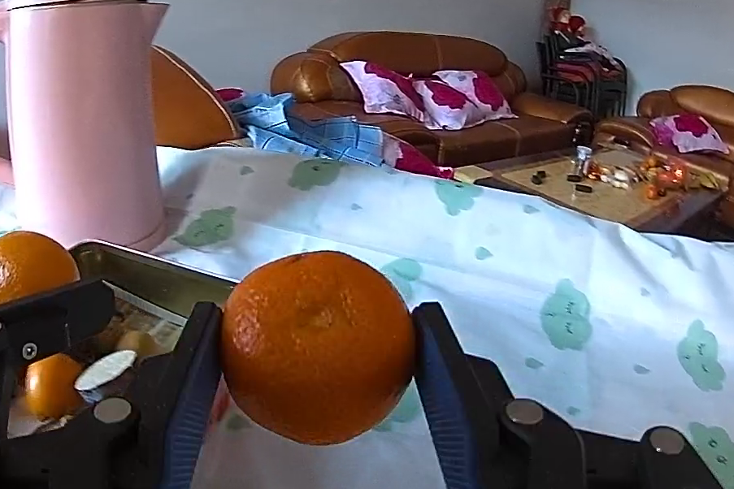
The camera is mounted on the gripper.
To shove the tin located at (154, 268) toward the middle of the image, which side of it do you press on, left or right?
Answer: Left.
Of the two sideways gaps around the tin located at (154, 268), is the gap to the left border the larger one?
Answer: No.
